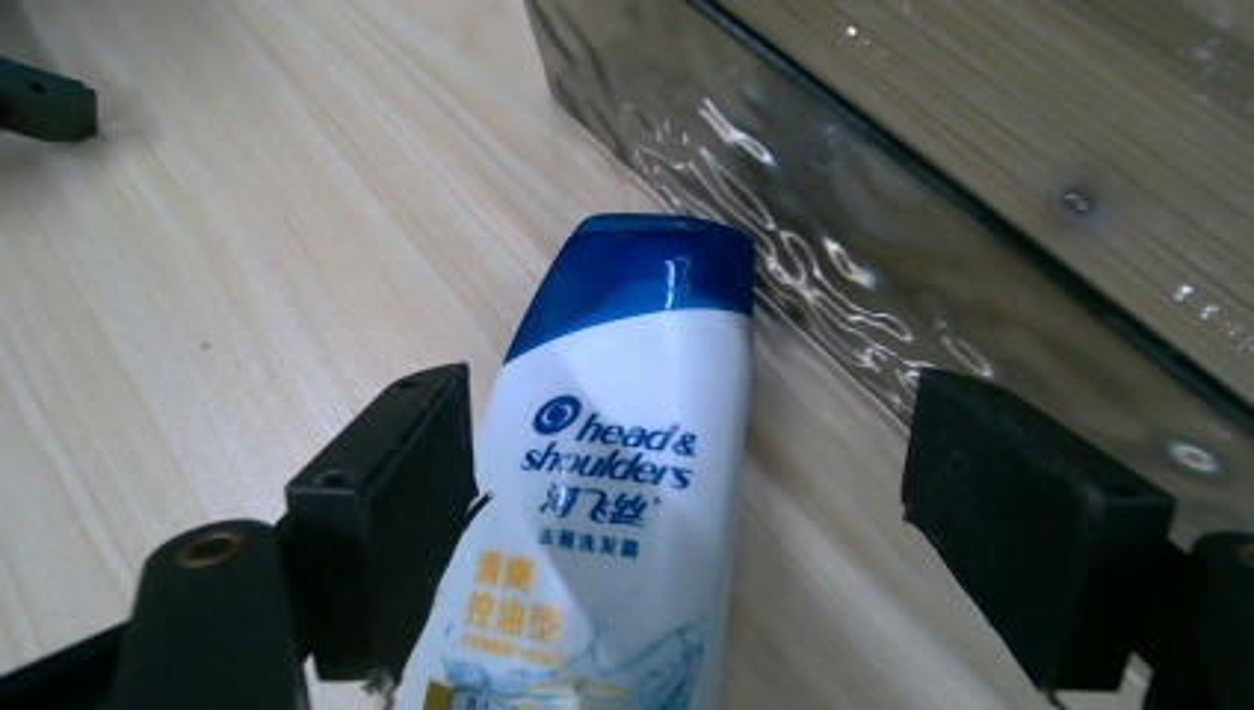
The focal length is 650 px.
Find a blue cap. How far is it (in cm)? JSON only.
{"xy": [643, 264], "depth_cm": 13.6}
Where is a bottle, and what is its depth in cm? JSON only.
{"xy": [578, 622], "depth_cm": 11.3}
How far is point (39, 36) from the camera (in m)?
0.222
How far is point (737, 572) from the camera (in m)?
0.147
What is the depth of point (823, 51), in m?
0.087
